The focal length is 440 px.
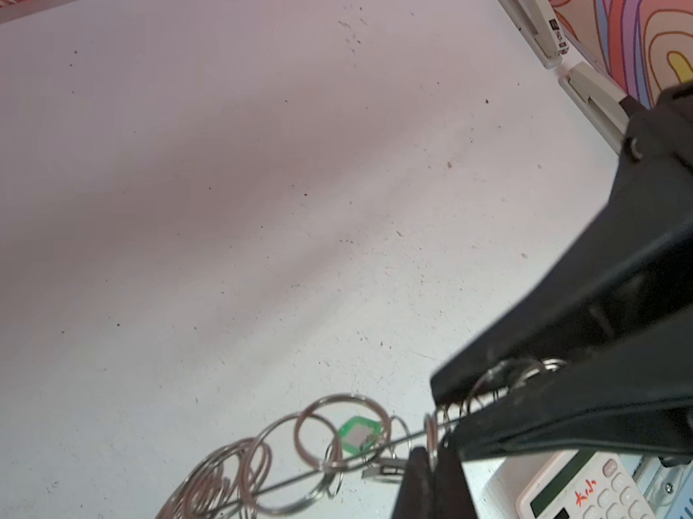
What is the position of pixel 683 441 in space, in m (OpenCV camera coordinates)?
(0.090, 0.046, 0.104)

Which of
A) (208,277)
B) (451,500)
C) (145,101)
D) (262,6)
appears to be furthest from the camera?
(262,6)

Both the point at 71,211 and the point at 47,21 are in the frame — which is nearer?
the point at 71,211

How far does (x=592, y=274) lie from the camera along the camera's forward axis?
94mm

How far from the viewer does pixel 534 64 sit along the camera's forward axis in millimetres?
582

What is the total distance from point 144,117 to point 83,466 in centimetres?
30.4

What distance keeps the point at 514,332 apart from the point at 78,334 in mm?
417

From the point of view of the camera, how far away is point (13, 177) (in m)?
0.462

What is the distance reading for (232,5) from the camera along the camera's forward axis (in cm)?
55.4

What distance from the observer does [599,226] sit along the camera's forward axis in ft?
0.318

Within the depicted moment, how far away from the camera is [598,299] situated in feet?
0.309

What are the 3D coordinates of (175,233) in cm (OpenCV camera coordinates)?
(-15.6, -2.6, 45.9)

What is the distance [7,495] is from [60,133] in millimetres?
293

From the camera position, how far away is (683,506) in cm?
40.9

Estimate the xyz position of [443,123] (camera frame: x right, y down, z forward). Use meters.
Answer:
(0.126, -0.162, 0.532)

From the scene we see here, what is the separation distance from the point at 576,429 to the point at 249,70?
51.5 centimetres

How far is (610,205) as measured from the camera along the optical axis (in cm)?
9.7

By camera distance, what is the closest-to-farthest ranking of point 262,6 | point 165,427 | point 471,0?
point 165,427, point 262,6, point 471,0

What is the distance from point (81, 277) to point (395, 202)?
0.980 ft

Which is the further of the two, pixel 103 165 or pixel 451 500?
pixel 103 165

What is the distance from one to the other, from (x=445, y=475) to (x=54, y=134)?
20.32 inches

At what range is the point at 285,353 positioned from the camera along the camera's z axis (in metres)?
0.432

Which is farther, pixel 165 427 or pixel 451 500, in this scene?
pixel 165 427
